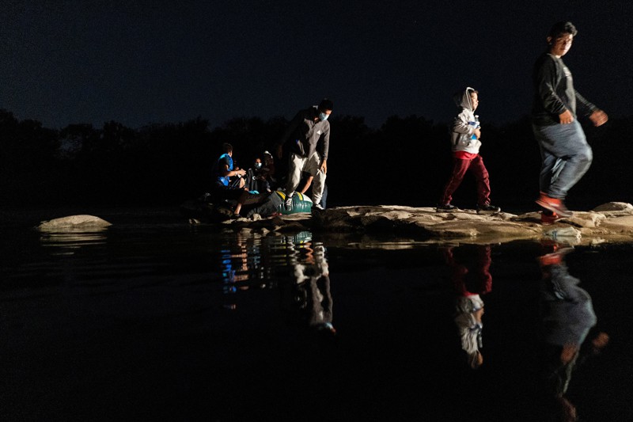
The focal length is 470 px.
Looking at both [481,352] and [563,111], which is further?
[563,111]

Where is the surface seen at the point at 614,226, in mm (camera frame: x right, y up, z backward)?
(3811, -192, -6035)

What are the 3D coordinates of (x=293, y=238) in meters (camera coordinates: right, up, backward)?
(-0.32, -0.38, -6.41)

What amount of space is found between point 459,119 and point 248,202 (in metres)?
5.19

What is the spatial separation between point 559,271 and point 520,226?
2.91 m

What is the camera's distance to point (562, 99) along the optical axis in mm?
6102

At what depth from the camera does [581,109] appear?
6340 mm

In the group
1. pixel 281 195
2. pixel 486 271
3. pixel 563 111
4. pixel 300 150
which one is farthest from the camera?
pixel 281 195

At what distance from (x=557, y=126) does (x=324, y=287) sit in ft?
15.1

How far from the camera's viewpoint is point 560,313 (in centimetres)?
205

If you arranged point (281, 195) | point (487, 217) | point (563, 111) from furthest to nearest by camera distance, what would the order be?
point (281, 195)
point (487, 217)
point (563, 111)

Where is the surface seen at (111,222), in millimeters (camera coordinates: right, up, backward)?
(-5264, -305, -12141)

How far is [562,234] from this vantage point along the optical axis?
18.4 ft

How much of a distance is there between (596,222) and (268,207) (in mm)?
6718

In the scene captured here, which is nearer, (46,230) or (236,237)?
(236,237)

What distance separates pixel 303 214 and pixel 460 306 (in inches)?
284

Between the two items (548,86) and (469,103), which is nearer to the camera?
(548,86)

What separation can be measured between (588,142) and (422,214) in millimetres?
2414

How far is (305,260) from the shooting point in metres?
4.09

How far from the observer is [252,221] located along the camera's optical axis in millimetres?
9500

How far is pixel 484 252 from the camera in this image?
4.29 meters

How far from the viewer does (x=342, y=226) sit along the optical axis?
7.74 m

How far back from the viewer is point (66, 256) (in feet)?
16.3
